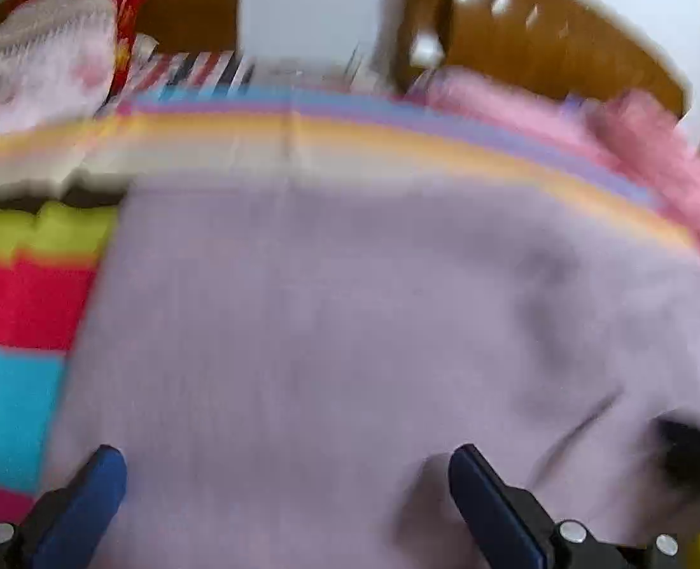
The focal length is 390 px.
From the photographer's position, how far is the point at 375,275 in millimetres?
160

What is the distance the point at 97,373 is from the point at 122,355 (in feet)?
0.04

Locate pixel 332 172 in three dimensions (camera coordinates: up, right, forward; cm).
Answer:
(9.2, -1.2, 31.1)

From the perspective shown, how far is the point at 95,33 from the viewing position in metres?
0.74

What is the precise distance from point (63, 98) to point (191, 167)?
29.00 inches

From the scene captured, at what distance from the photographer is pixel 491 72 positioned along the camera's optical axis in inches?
50.92

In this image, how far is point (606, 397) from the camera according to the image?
0.14 m

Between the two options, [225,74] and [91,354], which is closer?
[91,354]

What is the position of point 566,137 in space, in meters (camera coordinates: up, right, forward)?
(0.487, 0.703, 1.058)

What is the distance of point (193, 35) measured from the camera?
1.16m

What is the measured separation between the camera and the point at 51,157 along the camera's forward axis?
0.896ft

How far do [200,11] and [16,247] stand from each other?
1.38 m

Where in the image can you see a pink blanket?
[672, 176]

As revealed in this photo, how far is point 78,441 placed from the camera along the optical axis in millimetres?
94

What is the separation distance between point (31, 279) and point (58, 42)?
1.05m

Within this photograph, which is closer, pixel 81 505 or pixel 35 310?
pixel 81 505

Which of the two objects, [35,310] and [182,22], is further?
[182,22]

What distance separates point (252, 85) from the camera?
1.08 metres
